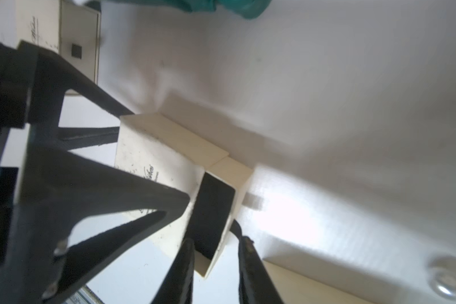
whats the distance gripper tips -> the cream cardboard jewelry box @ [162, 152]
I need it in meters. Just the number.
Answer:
0.061
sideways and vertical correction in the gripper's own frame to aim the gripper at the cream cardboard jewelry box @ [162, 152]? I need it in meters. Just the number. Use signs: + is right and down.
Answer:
-0.031, -0.028
